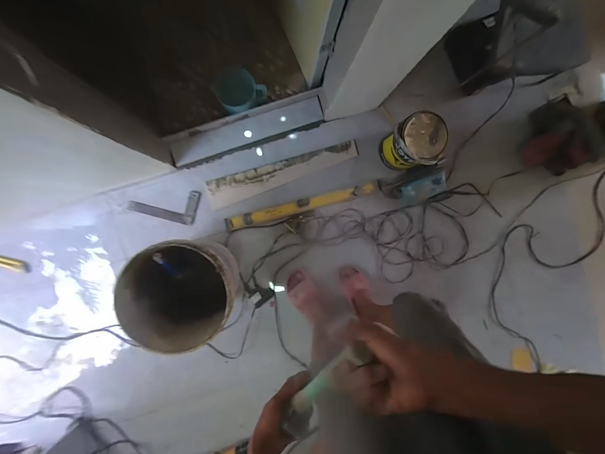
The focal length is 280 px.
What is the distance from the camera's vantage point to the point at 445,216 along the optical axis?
1171 mm

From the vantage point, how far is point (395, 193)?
1.130 m

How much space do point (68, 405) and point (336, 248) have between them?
117.5 centimetres

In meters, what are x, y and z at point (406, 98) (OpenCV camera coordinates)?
(0.416, -0.514, 1.105)

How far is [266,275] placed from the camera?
43.05 inches

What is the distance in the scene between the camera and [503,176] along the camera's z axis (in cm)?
116.4

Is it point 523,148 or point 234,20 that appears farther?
point 523,148

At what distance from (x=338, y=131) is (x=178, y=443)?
1.431 meters

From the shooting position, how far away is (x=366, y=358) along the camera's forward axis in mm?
312

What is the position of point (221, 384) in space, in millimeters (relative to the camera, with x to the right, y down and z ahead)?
(-333, 648, 1138)

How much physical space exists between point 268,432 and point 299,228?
0.698 meters

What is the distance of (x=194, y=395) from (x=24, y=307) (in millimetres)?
886

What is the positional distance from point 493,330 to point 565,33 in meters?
1.103

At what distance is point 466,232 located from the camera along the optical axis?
3.900 feet

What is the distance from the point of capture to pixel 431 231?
1.168 metres

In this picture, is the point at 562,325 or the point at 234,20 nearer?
the point at 234,20

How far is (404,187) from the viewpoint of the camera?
43.25 inches

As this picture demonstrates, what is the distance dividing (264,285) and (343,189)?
49.1 centimetres

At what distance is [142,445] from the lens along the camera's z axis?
3.670 ft

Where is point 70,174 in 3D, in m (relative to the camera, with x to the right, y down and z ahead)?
(-1.088, -0.248, 1.298)

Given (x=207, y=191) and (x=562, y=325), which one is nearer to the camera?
(x=207, y=191)
